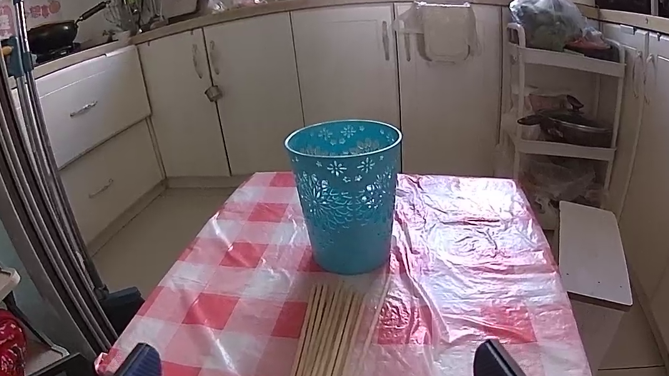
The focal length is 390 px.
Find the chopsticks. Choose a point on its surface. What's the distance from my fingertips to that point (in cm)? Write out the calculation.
Where the fingertips would meet: pixel (321, 346), depth ≈ 12.9 cm
Chopsticks: pixel (334, 356), depth ≈ 38.5 cm
Forward = object depth − fingertip depth = 38.5 − 12.9 = 25.6 cm
Right of the fingertips ≈ 1.6 cm
Down from the fingertips ≈ 8.3 cm
Straight-line distance = √(forward² + right² + down²) = √(25.6² + 1.6² + 8.3²) = 27.0 cm
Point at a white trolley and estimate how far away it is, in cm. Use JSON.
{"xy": [566, 149], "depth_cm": 102.0}
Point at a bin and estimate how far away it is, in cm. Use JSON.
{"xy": [346, 197], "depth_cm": 42.4}
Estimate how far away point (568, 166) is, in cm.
115.9
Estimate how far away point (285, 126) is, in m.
1.639
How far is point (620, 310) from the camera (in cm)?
58.5
